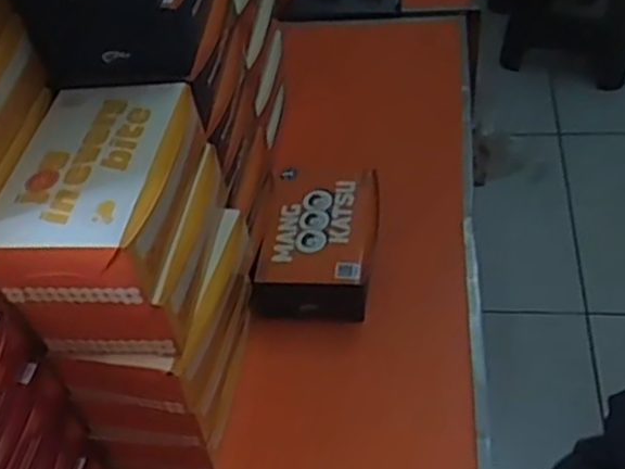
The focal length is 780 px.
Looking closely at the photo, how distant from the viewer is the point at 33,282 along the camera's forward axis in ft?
1.764

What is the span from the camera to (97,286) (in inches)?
20.91

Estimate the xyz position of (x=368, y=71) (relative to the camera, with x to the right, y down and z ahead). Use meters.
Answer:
(0.092, -0.268, 1.281)

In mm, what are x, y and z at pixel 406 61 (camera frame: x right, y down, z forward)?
(153, -282, 1275)

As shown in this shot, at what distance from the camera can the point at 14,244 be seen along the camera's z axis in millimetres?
512

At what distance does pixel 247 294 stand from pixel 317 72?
23.38 inches

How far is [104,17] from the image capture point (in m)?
0.582

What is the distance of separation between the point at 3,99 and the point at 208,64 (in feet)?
0.540

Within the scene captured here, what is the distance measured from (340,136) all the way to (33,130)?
798 mm

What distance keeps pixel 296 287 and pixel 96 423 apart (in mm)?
237

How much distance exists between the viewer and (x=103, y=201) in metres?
0.526

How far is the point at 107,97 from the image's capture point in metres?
0.614

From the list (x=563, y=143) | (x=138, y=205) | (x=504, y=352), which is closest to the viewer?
(x=138, y=205)

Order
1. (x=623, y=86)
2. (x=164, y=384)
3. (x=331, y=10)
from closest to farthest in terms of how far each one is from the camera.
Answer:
(x=164, y=384)
(x=331, y=10)
(x=623, y=86)

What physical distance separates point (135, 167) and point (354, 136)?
854 mm

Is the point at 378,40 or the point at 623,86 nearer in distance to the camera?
the point at 378,40

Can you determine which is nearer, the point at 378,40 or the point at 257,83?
the point at 257,83

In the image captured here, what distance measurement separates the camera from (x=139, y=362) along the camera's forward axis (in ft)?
1.937

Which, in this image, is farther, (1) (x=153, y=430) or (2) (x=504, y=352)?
(2) (x=504, y=352)

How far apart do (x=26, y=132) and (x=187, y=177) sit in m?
0.134

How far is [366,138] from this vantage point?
1.390 metres

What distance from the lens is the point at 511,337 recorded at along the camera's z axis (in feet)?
5.716

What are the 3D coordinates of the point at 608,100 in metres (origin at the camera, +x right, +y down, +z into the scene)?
(0.897, -0.407, 2.365)
